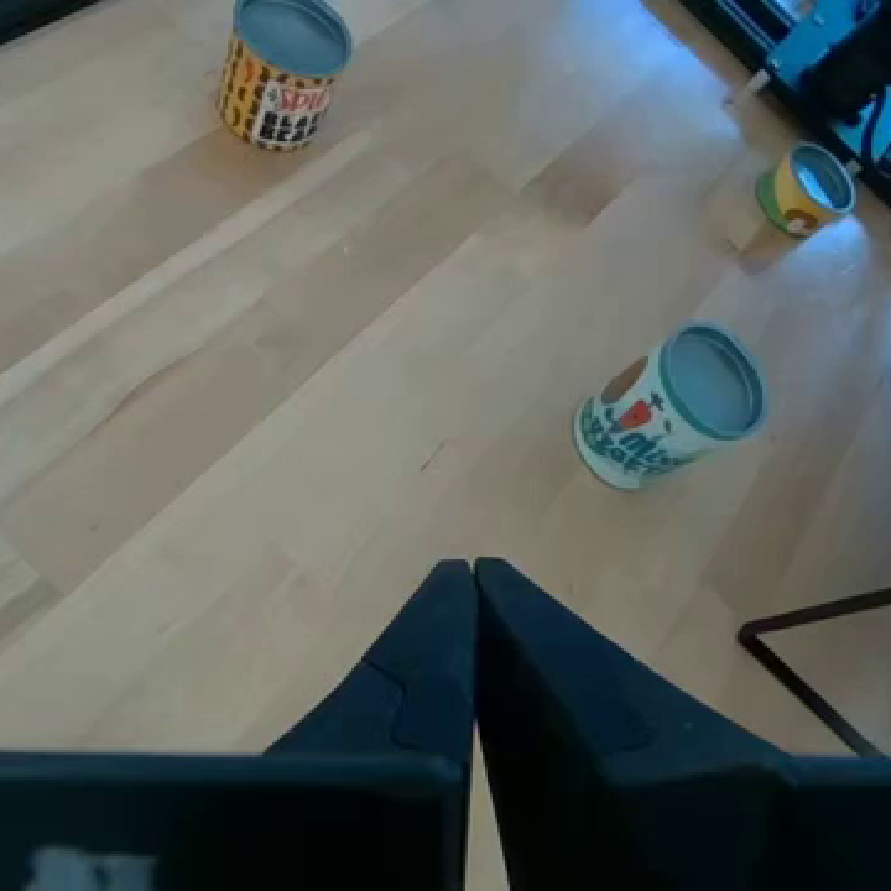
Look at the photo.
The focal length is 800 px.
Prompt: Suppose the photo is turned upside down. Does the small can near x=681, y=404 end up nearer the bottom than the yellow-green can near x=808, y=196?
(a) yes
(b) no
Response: b

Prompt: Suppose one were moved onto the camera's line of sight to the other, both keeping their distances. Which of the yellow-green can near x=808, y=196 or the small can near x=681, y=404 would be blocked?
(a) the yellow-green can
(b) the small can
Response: a

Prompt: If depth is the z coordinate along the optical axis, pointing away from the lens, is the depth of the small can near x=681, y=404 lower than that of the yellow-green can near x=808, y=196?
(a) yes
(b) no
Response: a

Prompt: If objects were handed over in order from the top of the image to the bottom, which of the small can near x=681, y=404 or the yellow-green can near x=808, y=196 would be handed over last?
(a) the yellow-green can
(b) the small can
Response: b

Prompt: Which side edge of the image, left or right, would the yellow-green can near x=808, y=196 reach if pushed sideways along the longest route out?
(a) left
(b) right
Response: a

